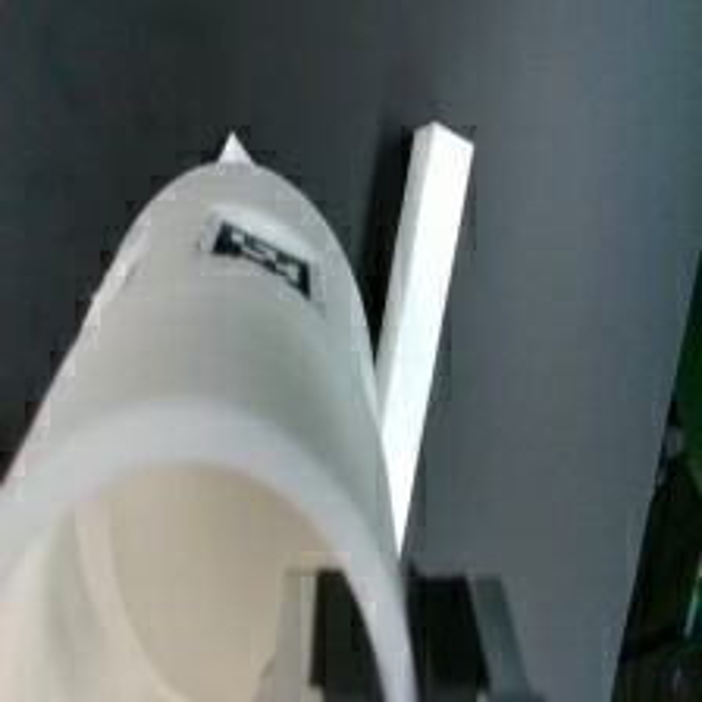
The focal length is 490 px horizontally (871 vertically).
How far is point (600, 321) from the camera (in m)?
0.29
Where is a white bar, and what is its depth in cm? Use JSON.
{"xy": [440, 167], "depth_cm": 22.9}
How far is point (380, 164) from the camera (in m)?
0.26
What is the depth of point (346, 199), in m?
0.25
